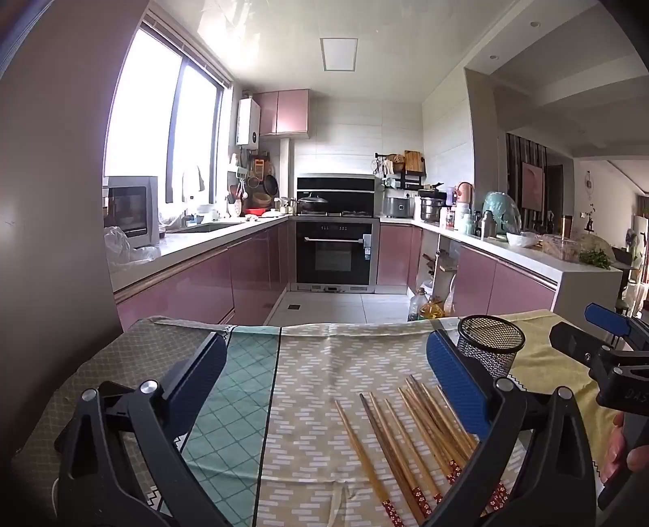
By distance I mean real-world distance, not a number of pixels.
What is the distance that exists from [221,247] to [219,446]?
0.975 meters

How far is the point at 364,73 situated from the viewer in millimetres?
1918

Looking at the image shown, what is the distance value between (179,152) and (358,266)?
195.7 centimetres

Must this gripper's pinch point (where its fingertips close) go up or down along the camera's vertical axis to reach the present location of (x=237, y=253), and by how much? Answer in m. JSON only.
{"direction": "up", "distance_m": 0.085}

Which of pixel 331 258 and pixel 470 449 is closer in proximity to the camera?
pixel 470 449

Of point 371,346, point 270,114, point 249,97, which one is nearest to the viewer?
point 371,346

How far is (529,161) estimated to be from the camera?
102.07 inches

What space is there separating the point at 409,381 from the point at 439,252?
1.628 m

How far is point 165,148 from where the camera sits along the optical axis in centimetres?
134.3

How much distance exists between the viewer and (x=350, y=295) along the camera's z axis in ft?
8.297

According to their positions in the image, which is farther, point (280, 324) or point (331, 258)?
point (331, 258)

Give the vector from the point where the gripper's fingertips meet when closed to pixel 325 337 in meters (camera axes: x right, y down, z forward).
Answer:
(-0.001, 0.084, 0.256)

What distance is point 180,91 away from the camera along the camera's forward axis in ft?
4.275

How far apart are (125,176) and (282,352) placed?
0.735 m

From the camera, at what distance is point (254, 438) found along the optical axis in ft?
0.655

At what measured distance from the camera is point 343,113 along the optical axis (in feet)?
8.614

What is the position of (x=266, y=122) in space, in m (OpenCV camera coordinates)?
(-0.679, -1.589, 2.454)

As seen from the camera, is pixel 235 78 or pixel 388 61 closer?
pixel 388 61

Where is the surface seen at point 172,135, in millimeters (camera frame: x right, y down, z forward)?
(-1109, -920, 1373)

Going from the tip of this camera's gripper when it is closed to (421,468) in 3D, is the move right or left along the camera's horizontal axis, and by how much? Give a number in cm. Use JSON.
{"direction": "right", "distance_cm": 8.9}

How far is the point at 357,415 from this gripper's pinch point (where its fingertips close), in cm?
17.8

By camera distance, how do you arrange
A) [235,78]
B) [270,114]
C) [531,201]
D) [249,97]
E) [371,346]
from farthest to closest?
[531,201] > [270,114] > [249,97] > [235,78] > [371,346]

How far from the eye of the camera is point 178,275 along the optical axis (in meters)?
0.700

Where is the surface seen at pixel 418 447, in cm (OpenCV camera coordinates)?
(9.2, 18.5, 18.6)

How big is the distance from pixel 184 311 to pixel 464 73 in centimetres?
245.4

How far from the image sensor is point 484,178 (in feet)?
5.202

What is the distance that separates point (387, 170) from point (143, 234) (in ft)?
8.597
